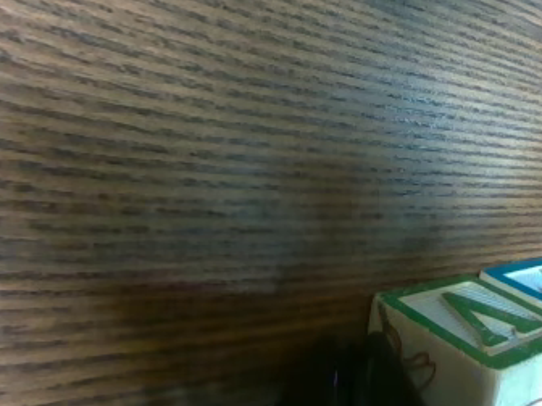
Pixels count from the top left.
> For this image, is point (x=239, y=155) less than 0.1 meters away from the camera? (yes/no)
Yes.
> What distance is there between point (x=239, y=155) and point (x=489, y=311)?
57 millimeters.
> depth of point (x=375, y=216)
95 millimeters.
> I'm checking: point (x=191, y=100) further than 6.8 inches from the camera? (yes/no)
No.
